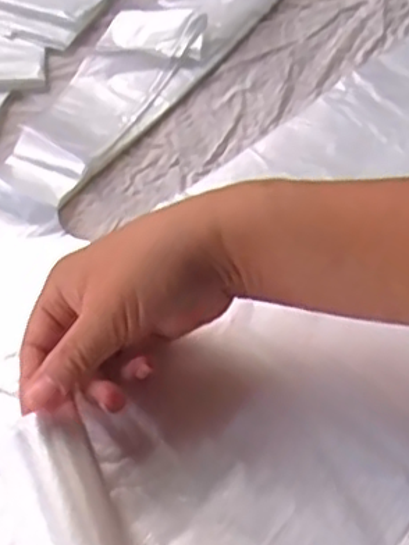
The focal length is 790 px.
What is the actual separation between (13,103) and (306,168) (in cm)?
19.9

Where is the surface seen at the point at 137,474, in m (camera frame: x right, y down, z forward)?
(-0.031, 0.093, 0.367)

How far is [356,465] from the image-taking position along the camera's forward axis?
362mm

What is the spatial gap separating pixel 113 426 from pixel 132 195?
0.15m

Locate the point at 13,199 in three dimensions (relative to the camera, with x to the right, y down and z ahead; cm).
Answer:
(-11.1, -4.2, 45.2)

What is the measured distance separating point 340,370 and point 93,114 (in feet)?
0.74

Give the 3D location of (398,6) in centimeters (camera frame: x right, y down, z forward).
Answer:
(13.6, -18.7, 55.3)

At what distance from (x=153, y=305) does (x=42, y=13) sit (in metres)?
0.31

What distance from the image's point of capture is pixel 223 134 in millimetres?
494

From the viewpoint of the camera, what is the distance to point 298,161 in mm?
467

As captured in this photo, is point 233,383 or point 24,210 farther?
point 24,210

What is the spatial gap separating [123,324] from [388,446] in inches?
5.27

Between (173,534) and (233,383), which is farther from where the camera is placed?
(233,383)

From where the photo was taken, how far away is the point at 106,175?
18.61 inches

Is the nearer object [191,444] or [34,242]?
[191,444]

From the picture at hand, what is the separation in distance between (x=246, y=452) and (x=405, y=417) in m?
0.07

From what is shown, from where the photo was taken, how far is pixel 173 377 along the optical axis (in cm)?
39.4

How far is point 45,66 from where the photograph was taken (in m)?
0.53

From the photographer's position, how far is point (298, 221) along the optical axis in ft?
1.07

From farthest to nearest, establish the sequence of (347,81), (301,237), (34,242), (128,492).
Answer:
(347,81), (34,242), (128,492), (301,237)

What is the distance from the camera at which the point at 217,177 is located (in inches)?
18.32

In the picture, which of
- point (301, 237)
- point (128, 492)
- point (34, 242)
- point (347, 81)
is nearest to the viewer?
point (301, 237)

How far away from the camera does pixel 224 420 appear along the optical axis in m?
0.38
